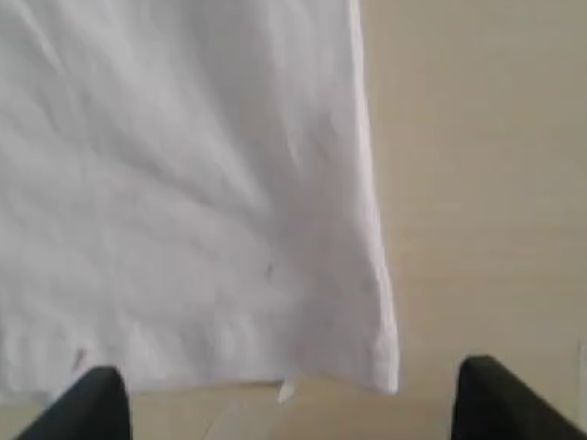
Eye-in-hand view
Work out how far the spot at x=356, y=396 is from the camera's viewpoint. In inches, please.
9.9 in
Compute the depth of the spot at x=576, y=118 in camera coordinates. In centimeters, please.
20.8 cm
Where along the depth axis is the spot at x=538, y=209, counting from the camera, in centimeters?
22.0 cm
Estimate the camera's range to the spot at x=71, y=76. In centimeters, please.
21.8 cm
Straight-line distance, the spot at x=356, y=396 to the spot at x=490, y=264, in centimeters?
6.4 cm
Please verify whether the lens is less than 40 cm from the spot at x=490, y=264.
Yes
